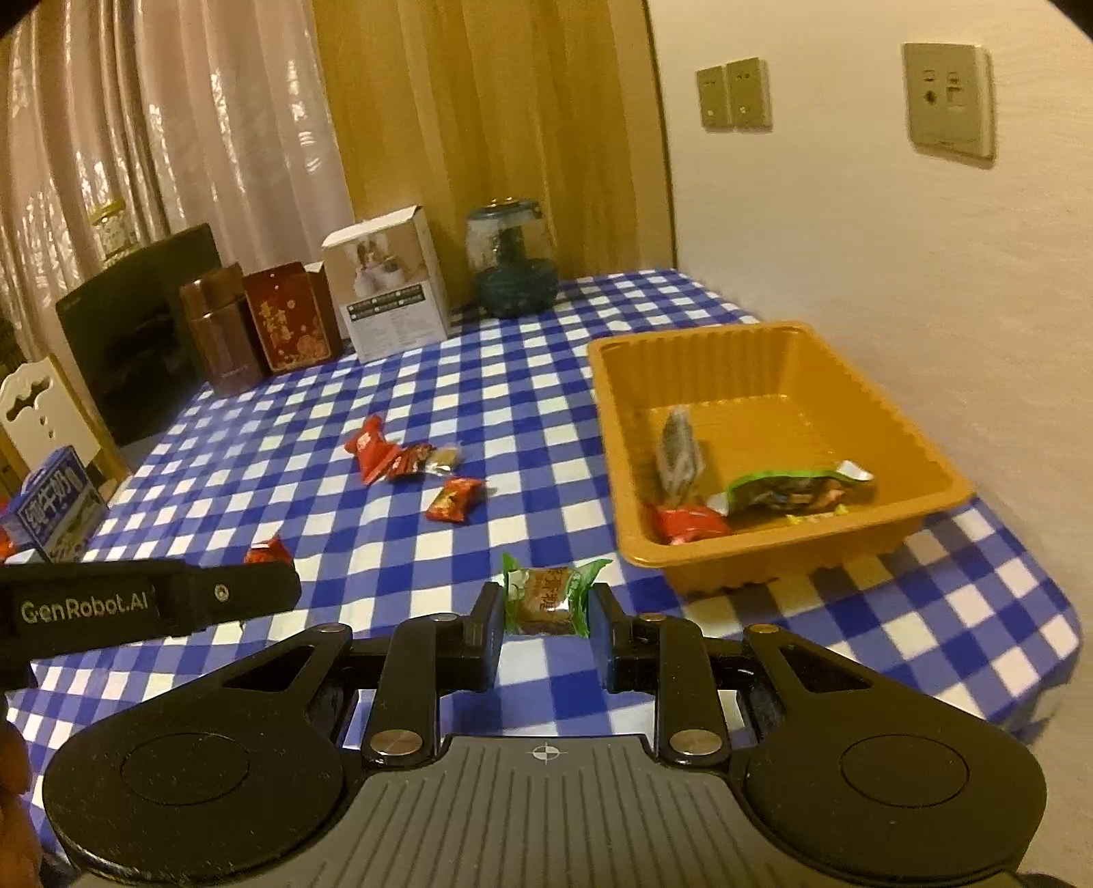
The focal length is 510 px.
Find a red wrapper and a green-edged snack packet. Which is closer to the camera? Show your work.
Red wrapper: at (457, 494), depth ~ 37.9 cm
Green-edged snack packet: at (544, 599), depth ~ 13.7 cm
Compare the depths: 13.7 < 37.9
Closer: green-edged snack packet
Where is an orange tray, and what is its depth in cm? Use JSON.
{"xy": [772, 399], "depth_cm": 44.1}
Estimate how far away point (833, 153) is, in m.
0.349
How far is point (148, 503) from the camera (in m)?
0.472
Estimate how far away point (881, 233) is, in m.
0.332
